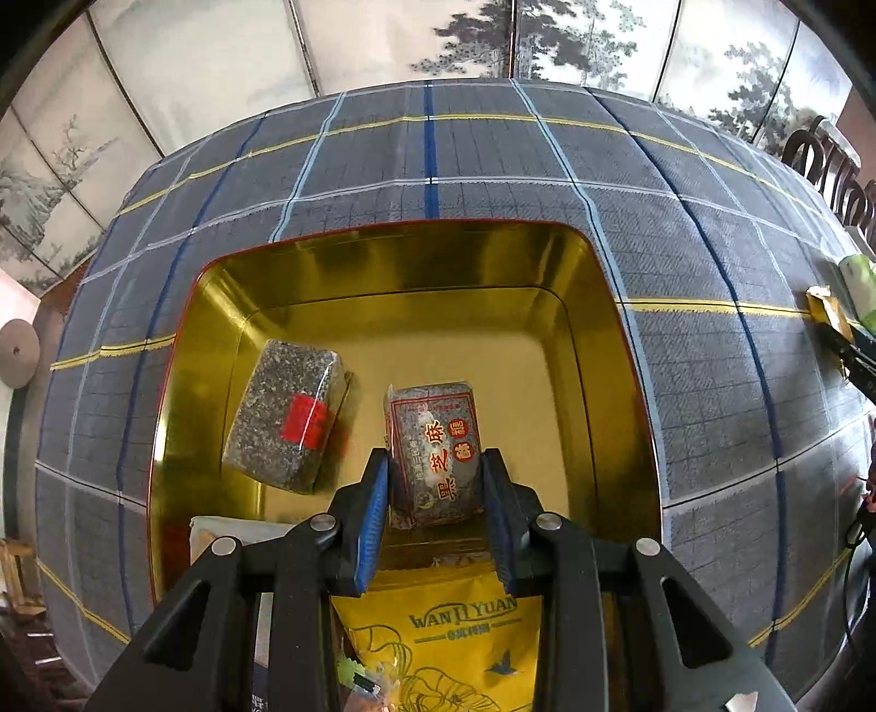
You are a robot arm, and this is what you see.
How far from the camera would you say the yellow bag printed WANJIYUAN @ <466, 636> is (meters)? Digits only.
0.077
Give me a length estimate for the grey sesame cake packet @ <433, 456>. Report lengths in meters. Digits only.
0.048
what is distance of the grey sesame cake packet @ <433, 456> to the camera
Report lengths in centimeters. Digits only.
10.8
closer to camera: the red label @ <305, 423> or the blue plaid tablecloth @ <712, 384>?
red label
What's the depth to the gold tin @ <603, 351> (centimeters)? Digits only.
11.6
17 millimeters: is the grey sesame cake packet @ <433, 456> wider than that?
Yes.
